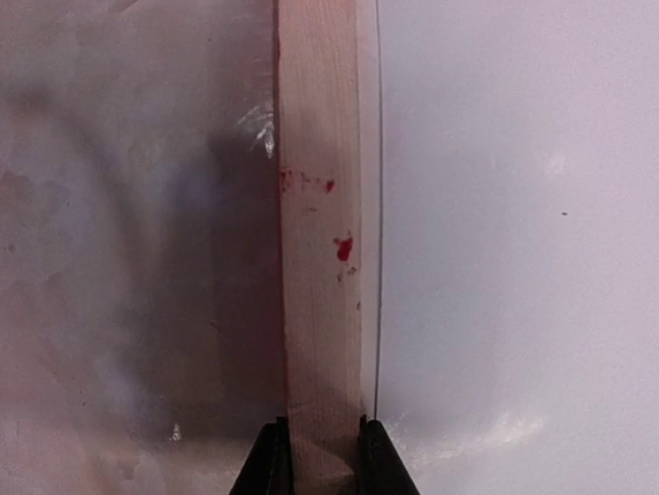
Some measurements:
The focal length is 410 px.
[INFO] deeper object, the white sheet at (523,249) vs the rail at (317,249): white sheet
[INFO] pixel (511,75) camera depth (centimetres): 10.0
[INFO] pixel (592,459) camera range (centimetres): 12.8
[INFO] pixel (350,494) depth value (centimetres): 8.4
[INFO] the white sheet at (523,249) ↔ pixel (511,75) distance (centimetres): 4.9
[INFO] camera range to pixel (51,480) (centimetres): 9.4
